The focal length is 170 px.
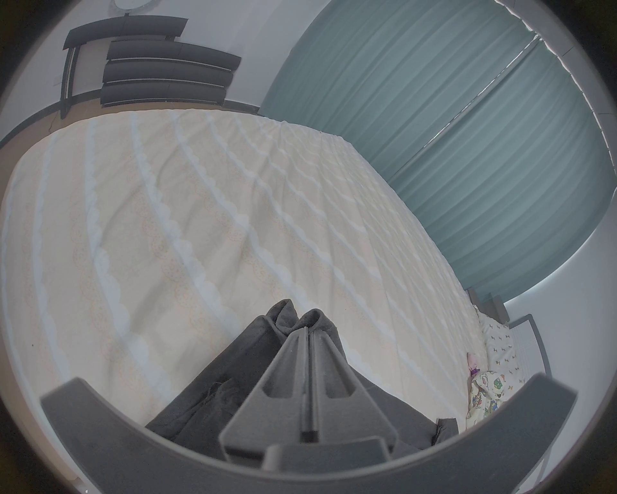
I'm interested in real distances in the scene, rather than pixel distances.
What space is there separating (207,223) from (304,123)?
72.39 inches

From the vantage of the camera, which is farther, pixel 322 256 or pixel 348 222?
pixel 348 222

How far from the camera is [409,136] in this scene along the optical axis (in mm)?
1039

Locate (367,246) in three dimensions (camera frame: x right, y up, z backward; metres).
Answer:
(0.121, 0.000, -0.326)

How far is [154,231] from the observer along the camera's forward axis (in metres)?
0.13

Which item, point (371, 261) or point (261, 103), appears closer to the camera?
point (371, 261)

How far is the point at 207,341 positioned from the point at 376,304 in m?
0.24

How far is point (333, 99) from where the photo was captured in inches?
48.39

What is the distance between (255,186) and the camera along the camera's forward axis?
0.25 m

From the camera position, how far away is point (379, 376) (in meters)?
0.18

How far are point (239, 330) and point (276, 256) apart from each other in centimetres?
9.5

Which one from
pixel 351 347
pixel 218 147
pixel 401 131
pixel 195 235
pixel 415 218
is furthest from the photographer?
pixel 401 131

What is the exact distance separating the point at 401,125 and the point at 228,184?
148.0cm

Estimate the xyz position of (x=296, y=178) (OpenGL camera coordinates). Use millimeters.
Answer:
(-25, 146, -337)

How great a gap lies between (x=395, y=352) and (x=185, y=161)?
0.44 metres

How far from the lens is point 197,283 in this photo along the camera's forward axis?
5.26 inches

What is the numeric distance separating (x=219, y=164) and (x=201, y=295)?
0.21 metres

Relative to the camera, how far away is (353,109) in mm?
1187

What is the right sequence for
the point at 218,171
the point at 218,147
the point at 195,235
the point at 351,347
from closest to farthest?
1. the point at 195,235
2. the point at 351,347
3. the point at 218,171
4. the point at 218,147

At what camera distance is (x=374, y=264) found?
0.30 meters

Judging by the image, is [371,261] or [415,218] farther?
[415,218]

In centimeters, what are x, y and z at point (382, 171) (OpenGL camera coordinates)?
(64.3, 64.4, -128.2)

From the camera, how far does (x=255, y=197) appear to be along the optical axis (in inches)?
9.26
